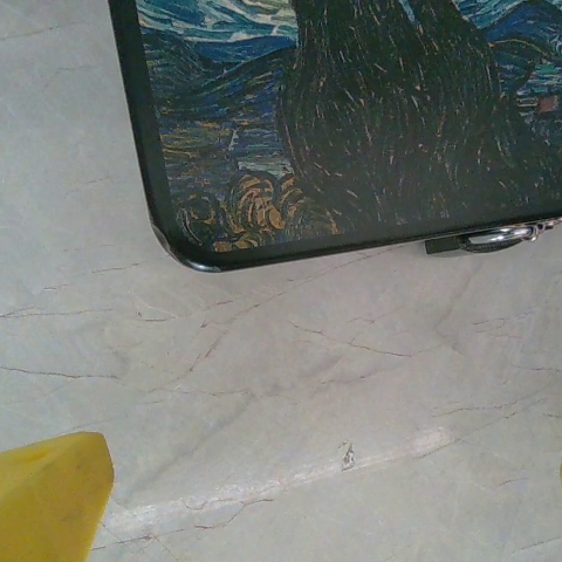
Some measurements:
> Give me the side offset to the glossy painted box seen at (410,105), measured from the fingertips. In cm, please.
Roughly 1.9 cm to the right.
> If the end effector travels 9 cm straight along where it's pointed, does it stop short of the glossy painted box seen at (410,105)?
Nope.
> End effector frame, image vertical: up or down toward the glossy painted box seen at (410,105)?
Move the hand up.
